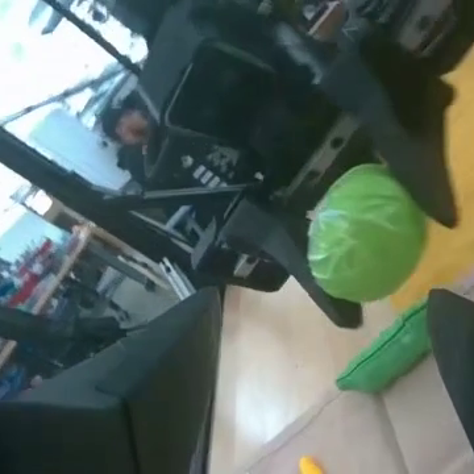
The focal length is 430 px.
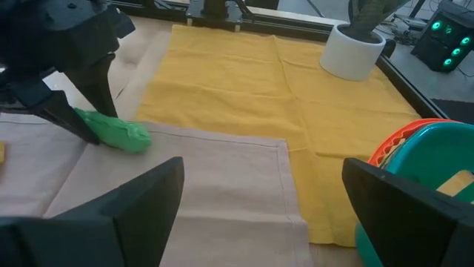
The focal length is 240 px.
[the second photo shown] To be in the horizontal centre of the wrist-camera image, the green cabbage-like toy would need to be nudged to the right.
